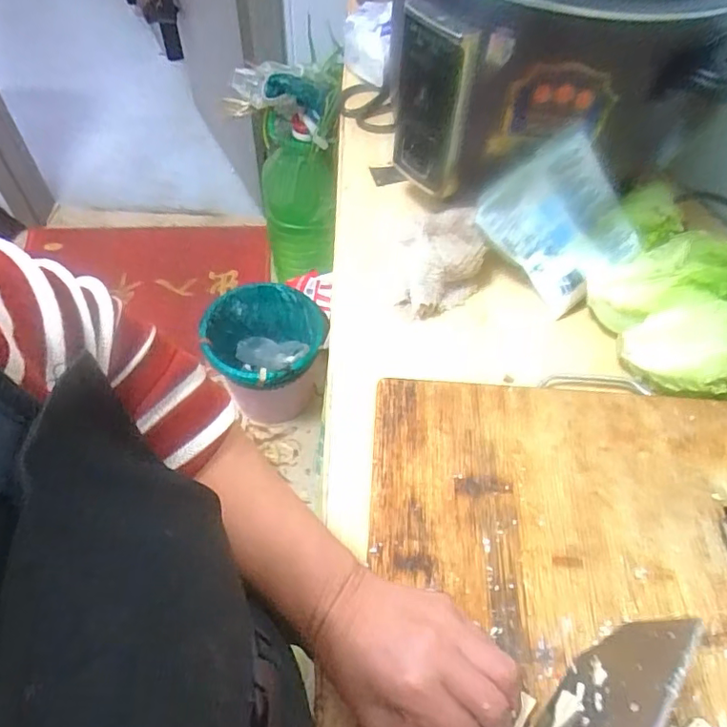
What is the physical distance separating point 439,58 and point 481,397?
0.304 metres

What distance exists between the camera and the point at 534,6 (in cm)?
44.2

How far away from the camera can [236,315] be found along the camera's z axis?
1.344 metres

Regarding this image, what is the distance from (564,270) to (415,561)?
0.315 metres

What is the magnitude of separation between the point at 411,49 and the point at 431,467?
0.373 metres

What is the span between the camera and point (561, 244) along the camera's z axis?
55.8 cm

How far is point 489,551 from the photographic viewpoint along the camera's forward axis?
39.8cm

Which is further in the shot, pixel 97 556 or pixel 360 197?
pixel 360 197

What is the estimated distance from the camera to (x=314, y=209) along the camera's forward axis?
4.746ft

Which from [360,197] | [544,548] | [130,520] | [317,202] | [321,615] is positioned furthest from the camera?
[317,202]

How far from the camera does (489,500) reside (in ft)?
1.378

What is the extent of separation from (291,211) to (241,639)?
1.399m

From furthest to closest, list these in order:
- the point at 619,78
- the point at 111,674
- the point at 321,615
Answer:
the point at 619,78
the point at 321,615
the point at 111,674

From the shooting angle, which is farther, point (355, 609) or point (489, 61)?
point (489, 61)

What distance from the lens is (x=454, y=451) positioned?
1.451ft

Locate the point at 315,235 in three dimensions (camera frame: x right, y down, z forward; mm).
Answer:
(-128, -340, 1483)

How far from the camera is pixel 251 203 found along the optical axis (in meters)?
2.065

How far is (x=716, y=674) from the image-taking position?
0.360 metres

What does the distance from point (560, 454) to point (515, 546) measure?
88mm

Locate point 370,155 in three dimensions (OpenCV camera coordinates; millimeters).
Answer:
(9, -252, 680)

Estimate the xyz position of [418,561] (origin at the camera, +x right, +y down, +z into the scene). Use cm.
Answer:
(3.8, 13.8, 39.0)

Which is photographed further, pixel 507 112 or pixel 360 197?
pixel 360 197

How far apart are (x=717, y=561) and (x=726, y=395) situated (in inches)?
5.85
